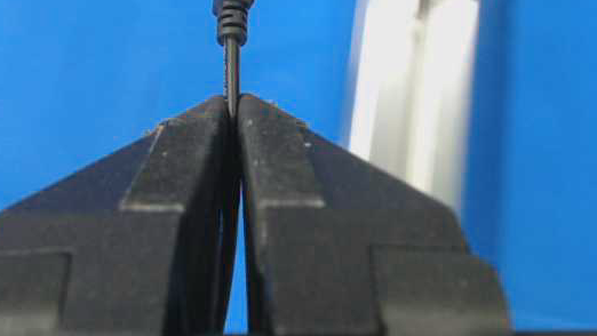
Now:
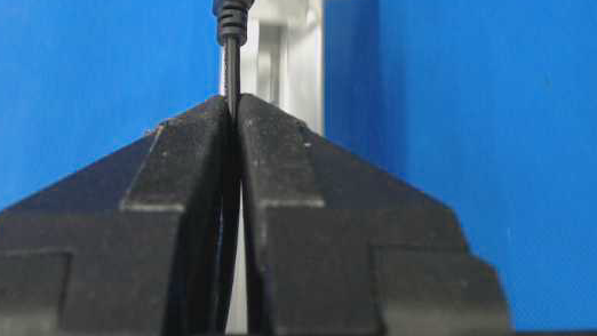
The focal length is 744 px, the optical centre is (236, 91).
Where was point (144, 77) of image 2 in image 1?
[288, 28]
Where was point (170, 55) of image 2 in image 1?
[314, 10]
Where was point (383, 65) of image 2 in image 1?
[522, 39]
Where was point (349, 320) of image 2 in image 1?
on the gripper
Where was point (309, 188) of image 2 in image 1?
on the gripper
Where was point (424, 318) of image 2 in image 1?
on the gripper
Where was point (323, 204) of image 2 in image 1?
on the gripper
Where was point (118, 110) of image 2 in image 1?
[262, 57]
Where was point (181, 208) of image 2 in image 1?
on the gripper
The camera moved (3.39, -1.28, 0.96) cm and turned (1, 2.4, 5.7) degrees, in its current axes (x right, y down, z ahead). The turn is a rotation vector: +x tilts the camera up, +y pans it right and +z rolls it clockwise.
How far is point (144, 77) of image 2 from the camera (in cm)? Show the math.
Same point in image 1: (288, 28)
Lens distortion: small
Without the rotation = (288, 28) rotated by (-1, -2.4, -5.7) degrees = (251, 38)
Parallax in x = 251 - 144 = 107 px
Pixels from centre = 251 - 236 = 15 px
Depth = (focal length * move right - pixels from centre * move ahead) / parallax = (744 * 3.39 - 15 * 0.96) / 107 = (2522.16 - 14.4) / 107 = 2507.76 / 107 = 23.4 cm
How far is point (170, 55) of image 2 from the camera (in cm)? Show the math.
Same point in image 1: (314, 10)
Lens distortion: small
Without the rotation = (314, 10) rotated by (-1, -2.4, -5.7) degrees = (275, 18)
Parallax in x = 275 - 170 = 105 px
Pixels from centre = 275 - 236 = 39 px
Depth = (focal length * move right - pixels from centre * move ahead) / parallax = (744 * 3.39 - 39 * 0.96) / 105 = (2522.16 - 37.44) / 105 = 2484.72 / 105 = 23.7 cm
